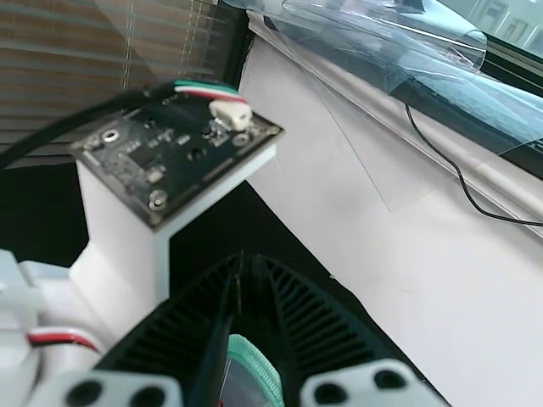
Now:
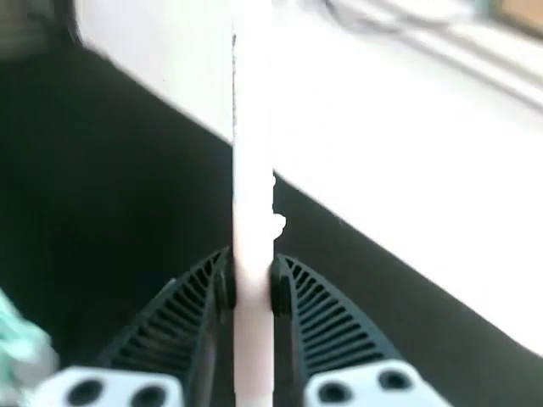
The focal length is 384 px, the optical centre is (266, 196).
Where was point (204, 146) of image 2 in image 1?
[304, 264]
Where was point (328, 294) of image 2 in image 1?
on the gripper
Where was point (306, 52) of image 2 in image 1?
[431, 215]
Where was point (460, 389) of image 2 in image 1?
out of view
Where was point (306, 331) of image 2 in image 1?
on the gripper
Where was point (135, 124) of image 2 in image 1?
[250, 228]
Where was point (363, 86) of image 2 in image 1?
[482, 260]
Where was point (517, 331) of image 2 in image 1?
out of view
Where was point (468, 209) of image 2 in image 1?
out of view
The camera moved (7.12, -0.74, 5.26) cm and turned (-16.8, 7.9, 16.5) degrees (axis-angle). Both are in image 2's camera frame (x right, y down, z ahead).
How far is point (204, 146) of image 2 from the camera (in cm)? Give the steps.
In image 1: (304, 264)
Lens distortion: small
With the camera's turn undone = (304, 264) rotated by (16.8, -7.9, -16.5) degrees = (253, 146)
Parallax in x = 253 - 204 = 49 px
Pixels from centre = 253 - 266 = -13 px
Depth = (focal length · move right - pixels from centre · move ahead) / parallax = (384 · 7.12 - (-13) · 5.26) / 49 = (2734.08 - (-68.38)) / 49 = 2802.46 / 49 = 57.2 cm
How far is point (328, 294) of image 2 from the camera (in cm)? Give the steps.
In image 1: it moves with the camera, so can't triangulate
Estimated depth ≈ 11.0 cm
